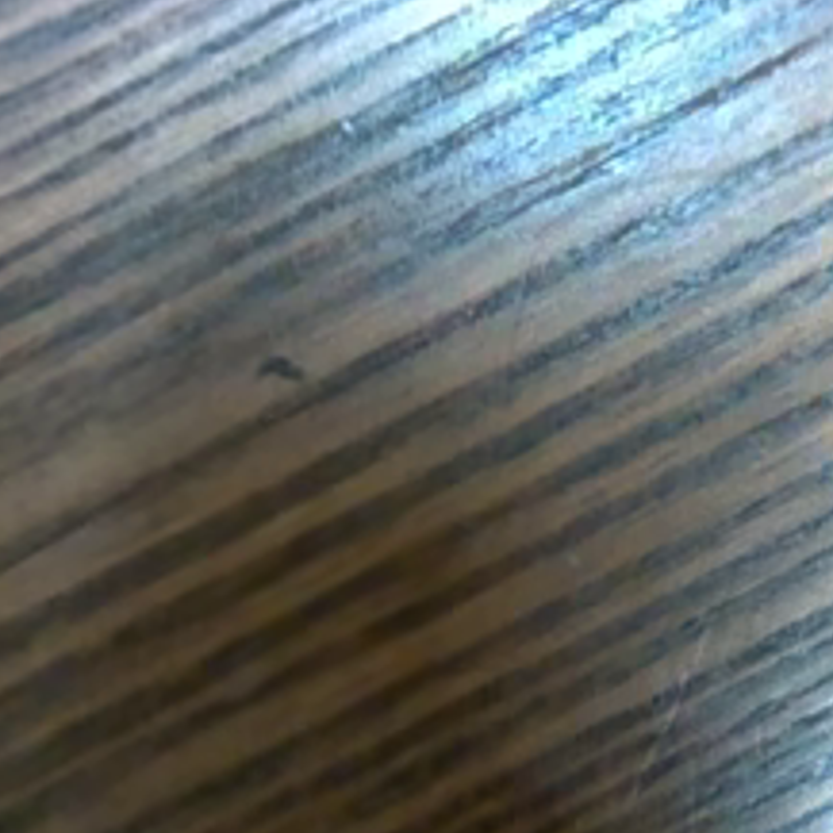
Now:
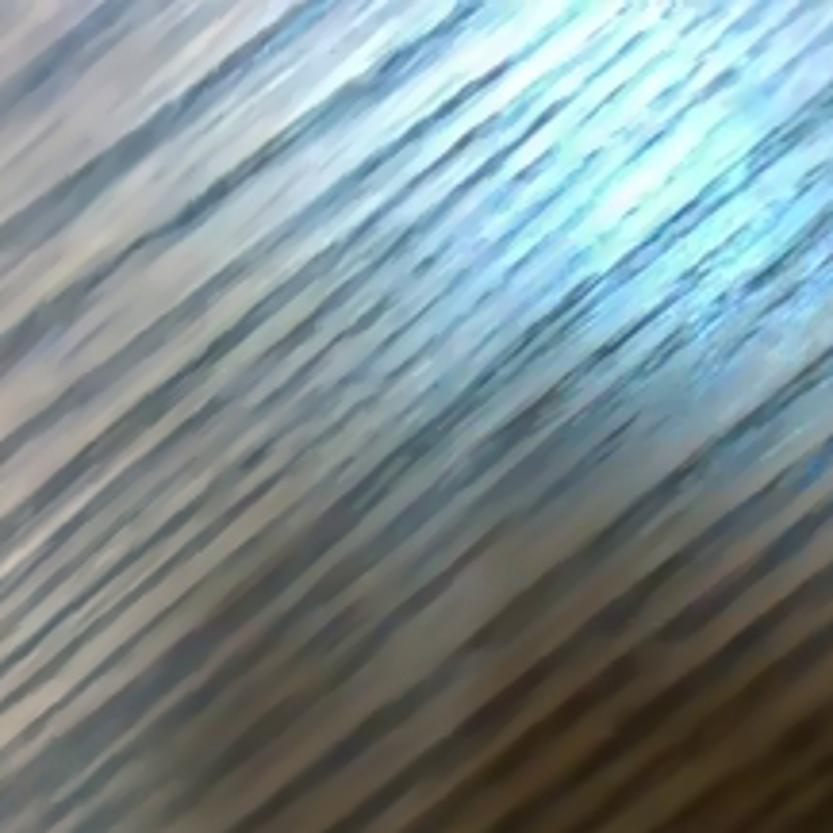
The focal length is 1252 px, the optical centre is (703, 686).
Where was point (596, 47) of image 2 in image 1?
out of view
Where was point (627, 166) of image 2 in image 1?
out of view
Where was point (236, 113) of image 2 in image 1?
out of view
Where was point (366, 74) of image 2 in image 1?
out of view
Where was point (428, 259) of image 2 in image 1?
out of view
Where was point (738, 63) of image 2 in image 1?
out of view
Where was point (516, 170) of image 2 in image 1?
out of view
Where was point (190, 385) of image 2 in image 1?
out of view
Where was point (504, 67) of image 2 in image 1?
out of view
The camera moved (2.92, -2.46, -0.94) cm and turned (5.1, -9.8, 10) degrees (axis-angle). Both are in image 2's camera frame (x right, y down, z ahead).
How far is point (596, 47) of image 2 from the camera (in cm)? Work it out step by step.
Match in image 1: out of view, so can't triangulate
Depth by eye: about 8.6 cm
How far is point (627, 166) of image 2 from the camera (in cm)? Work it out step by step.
Match in image 1: out of view, so can't triangulate
Depth by eye: about 8.7 cm
